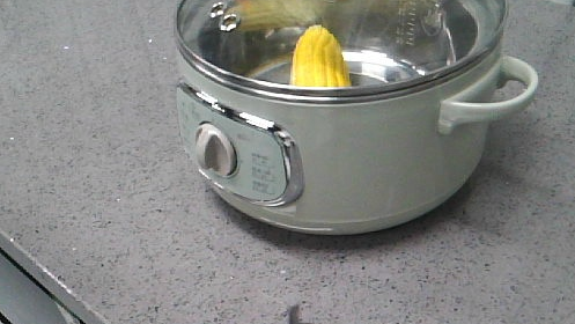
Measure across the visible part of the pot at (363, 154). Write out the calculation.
Real span ≈ 23.4 cm
Edge pixels: (177, 93), (533, 93)
Span in the image = 533 − 177 = 356 px
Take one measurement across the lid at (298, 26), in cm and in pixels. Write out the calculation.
Real span ≈ 22.5 cm
Edge pixels: (176, 26), (501, 26)
Span in the image = 501 − 176 = 325 px
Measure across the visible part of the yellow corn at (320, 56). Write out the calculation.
Real span ≈ 4.1 cm
Edge pixels: (293, 56), (341, 56)
Span in the image = 341 − 293 = 48 px
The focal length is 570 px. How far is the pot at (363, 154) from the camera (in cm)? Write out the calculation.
Depth = focal length × real span / span in the image = 570 × 23.4 / 356 = 37.5 cm
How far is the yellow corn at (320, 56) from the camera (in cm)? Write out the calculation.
Depth = focal length × real span / span in the image = 570 × 4.1 / 48 = 48.7 cm
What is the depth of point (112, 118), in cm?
58.1
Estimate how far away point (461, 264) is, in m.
0.416
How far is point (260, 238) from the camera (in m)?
0.448
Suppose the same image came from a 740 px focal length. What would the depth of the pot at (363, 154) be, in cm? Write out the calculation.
Depth = focal length × real span / span in the image = 740 × 23.4 / 356 = 48.6 cm
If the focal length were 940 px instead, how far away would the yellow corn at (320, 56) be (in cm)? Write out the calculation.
Depth = focal length × real span / span in the image = 940 × 4.1 / 48 = 80.3 cm
